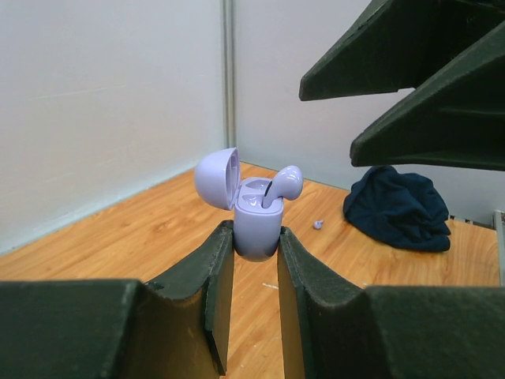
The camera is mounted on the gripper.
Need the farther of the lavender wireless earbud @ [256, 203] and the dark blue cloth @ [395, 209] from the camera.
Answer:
the dark blue cloth
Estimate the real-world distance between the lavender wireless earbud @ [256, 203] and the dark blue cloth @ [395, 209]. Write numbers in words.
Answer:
fifty-one centimetres
